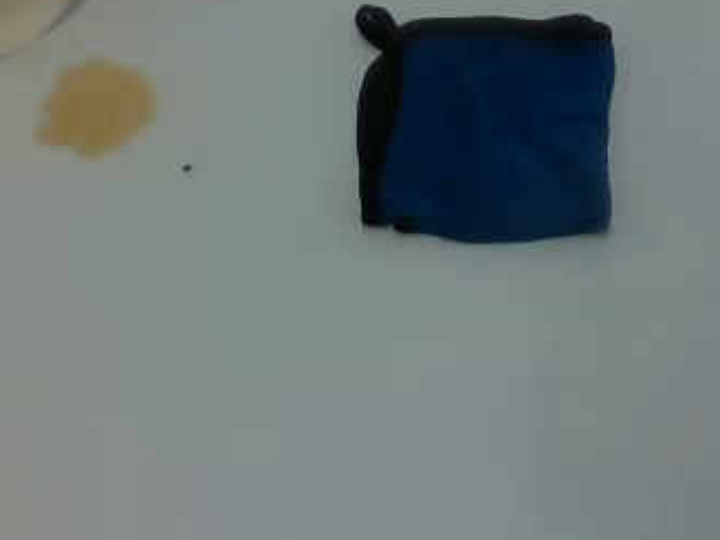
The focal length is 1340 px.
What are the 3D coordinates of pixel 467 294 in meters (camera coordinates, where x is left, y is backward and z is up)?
(-0.044, -0.548, -0.010)

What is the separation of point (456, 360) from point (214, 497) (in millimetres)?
109

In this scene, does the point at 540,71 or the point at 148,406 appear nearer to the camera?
the point at 148,406

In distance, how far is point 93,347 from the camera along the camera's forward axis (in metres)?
0.55

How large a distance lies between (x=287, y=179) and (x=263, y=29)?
8.8 centimetres

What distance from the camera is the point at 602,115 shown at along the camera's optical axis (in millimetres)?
579

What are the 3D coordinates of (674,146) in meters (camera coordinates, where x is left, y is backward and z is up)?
(-0.137, -0.579, 0.054)

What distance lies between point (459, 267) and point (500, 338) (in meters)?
0.04

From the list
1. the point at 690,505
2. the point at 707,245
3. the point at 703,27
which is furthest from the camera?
the point at 703,27

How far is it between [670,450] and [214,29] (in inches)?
11.43

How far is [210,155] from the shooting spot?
0.60 m

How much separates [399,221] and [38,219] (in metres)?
0.16

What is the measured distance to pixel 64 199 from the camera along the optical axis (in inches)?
23.15

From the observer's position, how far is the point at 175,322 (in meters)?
0.55

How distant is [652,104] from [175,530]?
27.7cm

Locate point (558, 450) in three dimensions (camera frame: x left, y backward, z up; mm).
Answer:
(-76, -508, -69)

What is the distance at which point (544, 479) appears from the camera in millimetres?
502

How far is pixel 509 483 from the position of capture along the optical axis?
1.648 ft

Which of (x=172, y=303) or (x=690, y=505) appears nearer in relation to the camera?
(x=690, y=505)

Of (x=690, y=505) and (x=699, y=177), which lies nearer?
(x=690, y=505)

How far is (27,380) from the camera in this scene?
1.778 ft

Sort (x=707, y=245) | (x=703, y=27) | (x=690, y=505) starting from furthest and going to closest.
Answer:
(x=703, y=27)
(x=707, y=245)
(x=690, y=505)

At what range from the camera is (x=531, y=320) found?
53.9 centimetres
